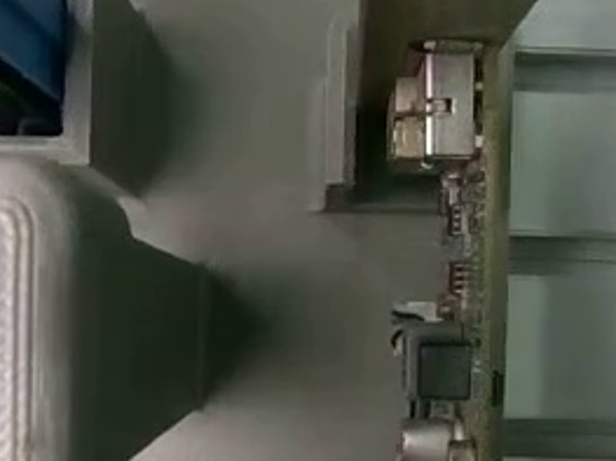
Determine the distance from the surface at <418, 338> to the surface at <256, 296>. Answer in millimetres. Answer: about 76 millimeters
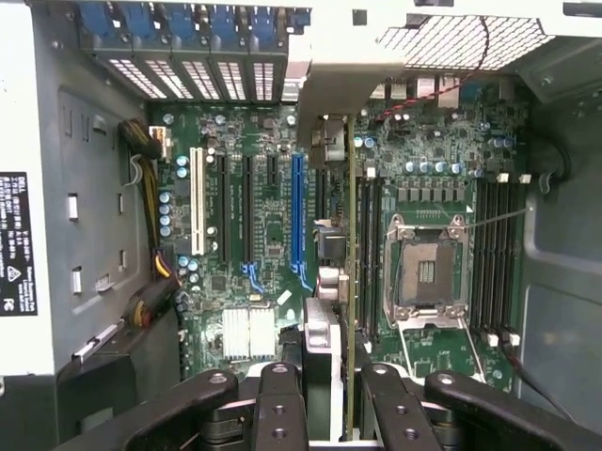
Determine the distance from the surface at <441, 278> to the surface at <39, 139>. Answer in millimetres. Answer: about 305 millimeters
